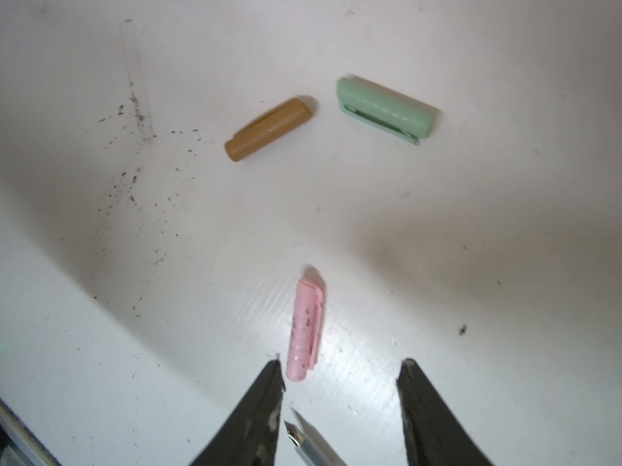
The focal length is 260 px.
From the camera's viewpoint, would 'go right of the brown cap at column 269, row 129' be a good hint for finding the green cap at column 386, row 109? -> yes
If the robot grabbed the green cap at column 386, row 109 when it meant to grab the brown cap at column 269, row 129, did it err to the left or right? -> right
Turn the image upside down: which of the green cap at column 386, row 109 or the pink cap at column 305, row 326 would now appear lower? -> the green cap
